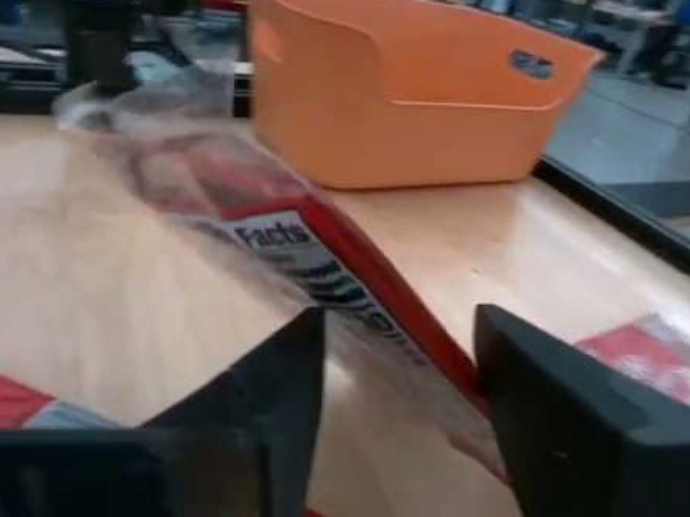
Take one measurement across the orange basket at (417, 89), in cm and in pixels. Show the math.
Real span ~ 24.2 cm
Edge pixels: (253, 74), (555, 121)
Span in pixels = sqrt((555 - 253)**2 + (121 - 74)**2) = 306 px
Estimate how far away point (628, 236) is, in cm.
40.2
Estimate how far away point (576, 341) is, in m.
0.274
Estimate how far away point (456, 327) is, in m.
0.264
